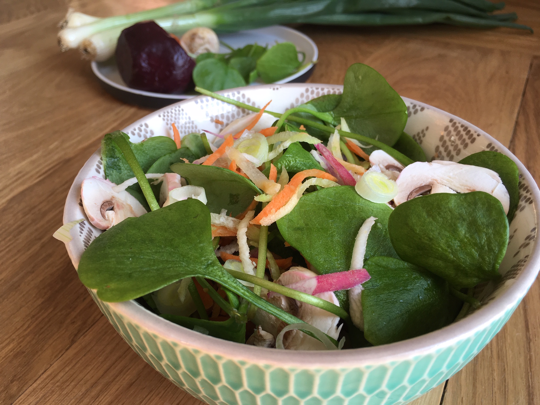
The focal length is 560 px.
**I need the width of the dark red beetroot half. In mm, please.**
Probably around 54 mm.

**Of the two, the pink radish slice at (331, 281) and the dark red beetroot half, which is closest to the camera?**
The pink radish slice is nearer.

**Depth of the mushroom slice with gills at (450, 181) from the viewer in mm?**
Looks like 186 mm.

